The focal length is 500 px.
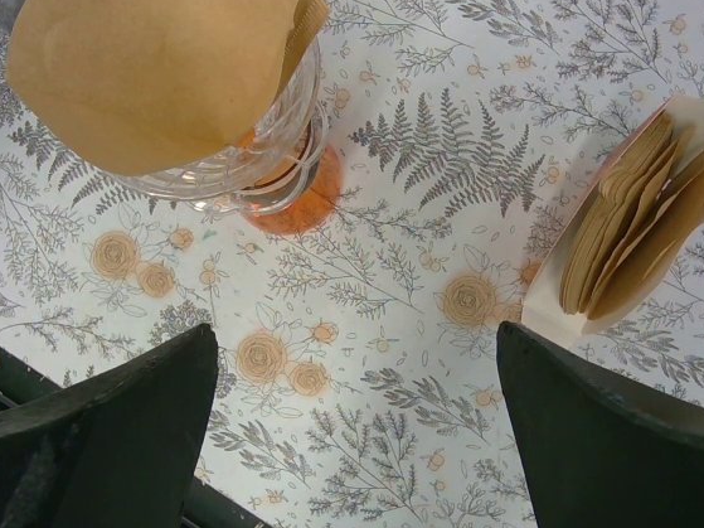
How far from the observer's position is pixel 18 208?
0.41 m

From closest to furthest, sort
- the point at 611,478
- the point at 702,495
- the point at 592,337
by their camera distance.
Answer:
the point at 702,495, the point at 611,478, the point at 592,337

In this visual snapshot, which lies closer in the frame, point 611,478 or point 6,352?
point 611,478

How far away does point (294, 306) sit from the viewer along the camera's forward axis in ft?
1.30

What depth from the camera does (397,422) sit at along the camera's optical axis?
0.39 metres

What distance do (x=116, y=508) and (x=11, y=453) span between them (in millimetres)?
32

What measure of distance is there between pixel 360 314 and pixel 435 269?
2.74 inches

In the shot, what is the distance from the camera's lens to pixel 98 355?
0.40 m

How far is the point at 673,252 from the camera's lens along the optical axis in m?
0.30

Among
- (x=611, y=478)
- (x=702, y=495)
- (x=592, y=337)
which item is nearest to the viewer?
(x=702, y=495)

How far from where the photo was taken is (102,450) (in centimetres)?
8.3

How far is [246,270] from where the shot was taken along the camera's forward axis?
0.40 metres

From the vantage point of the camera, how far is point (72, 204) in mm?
411

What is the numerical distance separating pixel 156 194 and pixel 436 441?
29.1cm

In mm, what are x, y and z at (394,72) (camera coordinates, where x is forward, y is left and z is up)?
(407, -35, 157)

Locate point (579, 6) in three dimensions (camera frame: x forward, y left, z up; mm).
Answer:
(404, -188, 212)

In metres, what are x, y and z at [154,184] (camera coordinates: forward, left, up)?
(0.186, 0.074, 0.030)

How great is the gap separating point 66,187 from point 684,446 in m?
0.46

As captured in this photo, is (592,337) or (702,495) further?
(592,337)

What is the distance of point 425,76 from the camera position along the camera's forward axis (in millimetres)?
405

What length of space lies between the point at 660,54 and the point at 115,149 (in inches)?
16.74

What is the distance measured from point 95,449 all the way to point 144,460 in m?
0.02

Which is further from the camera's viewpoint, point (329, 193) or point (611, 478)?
point (329, 193)
